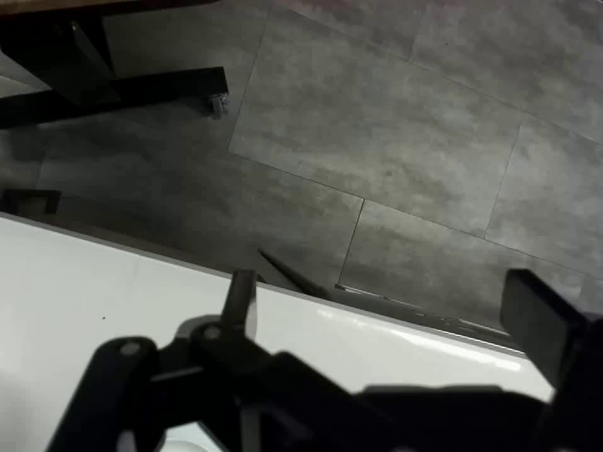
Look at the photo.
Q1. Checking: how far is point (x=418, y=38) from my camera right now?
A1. 149.1 centimeters

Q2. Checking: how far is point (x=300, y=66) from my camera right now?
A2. 141.4 centimeters

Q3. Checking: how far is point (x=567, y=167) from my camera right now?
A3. 165.7 centimeters

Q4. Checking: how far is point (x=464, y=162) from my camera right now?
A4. 156.8 centimeters

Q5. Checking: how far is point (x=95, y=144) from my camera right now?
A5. 130.3 centimeters

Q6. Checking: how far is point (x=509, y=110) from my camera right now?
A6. 158.6 centimeters

